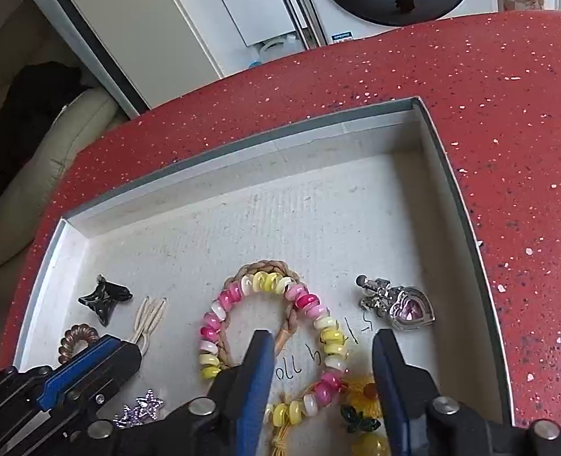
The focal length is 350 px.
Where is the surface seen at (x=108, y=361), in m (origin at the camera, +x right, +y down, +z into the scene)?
(-0.087, 0.063, 0.148)

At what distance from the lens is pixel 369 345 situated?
135 millimetres

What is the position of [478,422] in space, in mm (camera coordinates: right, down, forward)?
(44, 43, 60)

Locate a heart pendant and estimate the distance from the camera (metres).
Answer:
[407,306], 0.133 metres

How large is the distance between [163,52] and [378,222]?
87.9 cm

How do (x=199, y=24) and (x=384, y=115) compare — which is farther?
(x=199, y=24)

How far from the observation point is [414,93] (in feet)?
0.730

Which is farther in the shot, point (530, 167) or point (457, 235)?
point (530, 167)

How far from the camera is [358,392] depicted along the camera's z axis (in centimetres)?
11.8

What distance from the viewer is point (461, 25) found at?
25.9cm

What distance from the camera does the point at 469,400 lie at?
10.4cm

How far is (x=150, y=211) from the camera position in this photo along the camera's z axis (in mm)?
250

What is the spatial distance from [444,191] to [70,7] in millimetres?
1032

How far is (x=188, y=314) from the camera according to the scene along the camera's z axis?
0.184 meters

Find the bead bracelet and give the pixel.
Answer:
(268, 320)

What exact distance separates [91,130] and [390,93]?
892 millimetres

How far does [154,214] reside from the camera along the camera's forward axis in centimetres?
25.1

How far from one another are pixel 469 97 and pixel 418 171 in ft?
0.271

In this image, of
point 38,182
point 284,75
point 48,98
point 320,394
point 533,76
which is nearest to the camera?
point 320,394
